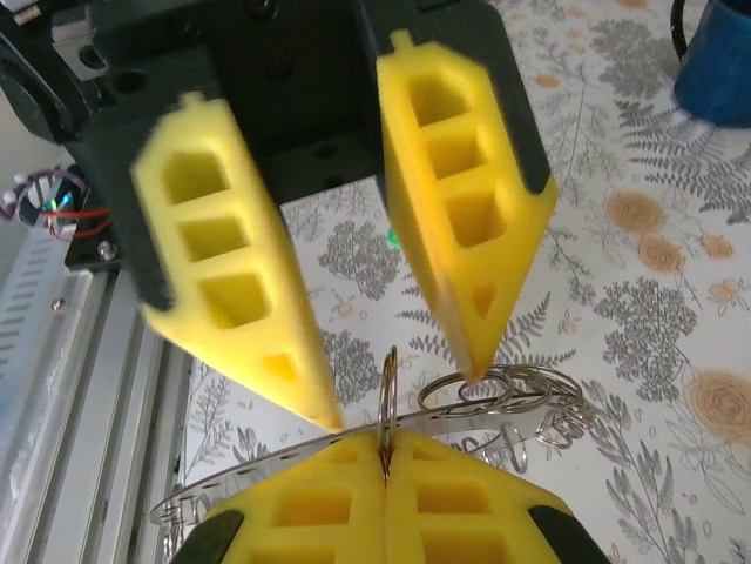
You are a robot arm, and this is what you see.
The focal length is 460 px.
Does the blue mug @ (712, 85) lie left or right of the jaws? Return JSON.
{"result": "right"}
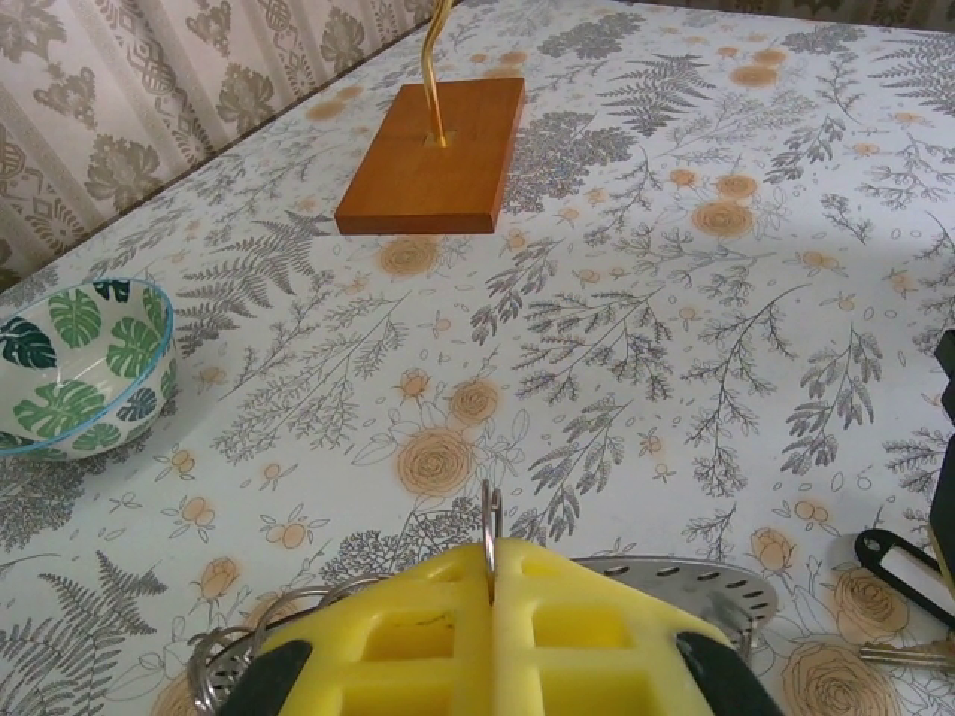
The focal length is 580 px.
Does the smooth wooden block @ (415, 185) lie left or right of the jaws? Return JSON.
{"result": "left"}
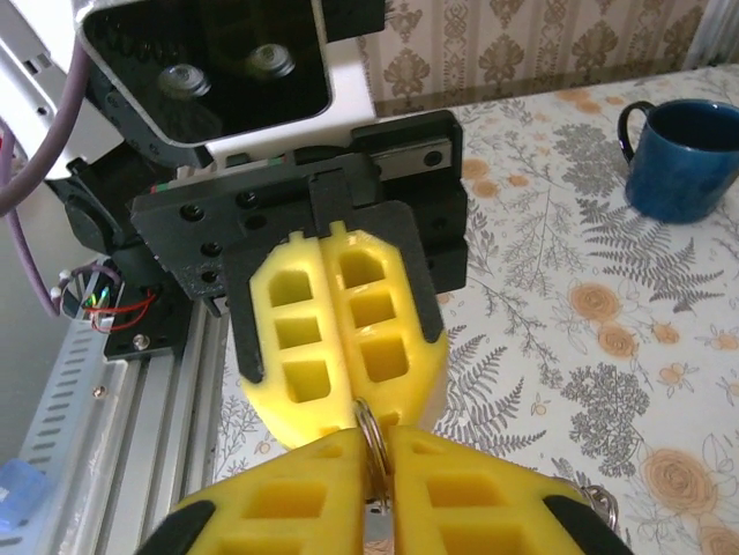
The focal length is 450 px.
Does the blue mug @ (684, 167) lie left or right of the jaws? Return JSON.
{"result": "right"}
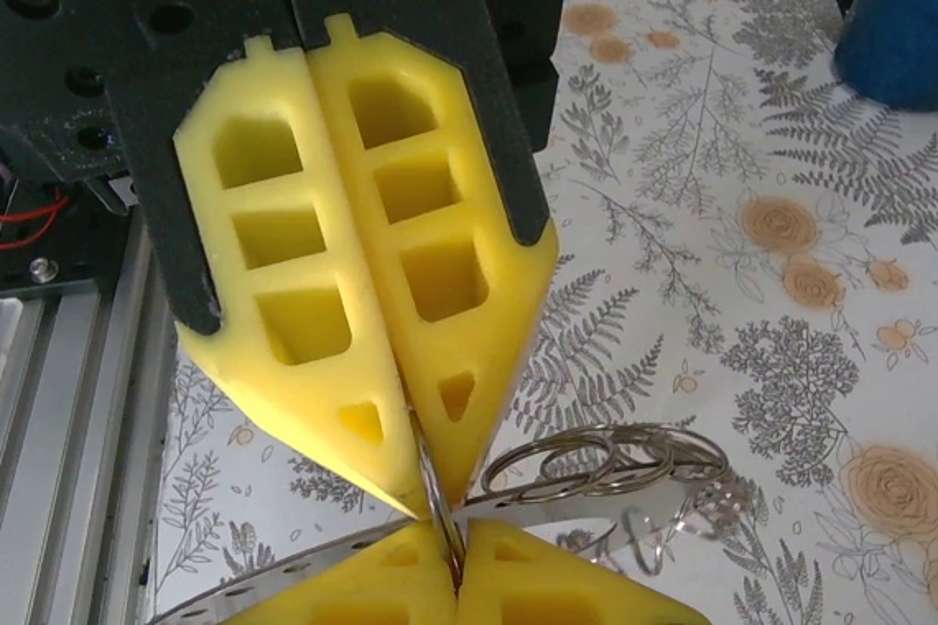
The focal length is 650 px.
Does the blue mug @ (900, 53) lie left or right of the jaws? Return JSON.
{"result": "right"}
